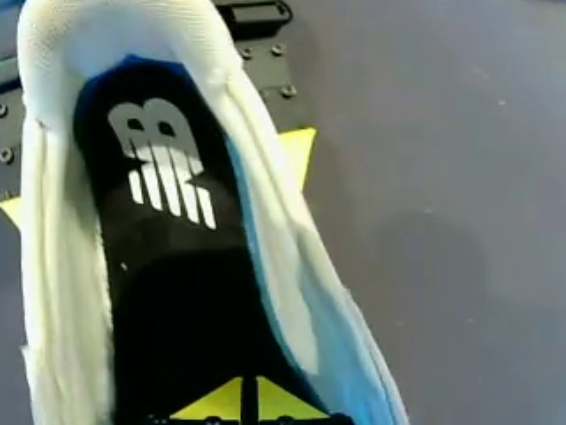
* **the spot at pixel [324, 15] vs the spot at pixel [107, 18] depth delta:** 15 cm
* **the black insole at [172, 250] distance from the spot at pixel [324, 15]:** 18 cm
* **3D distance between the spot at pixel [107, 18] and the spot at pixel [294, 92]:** 9 cm
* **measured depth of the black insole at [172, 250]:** 13 cm
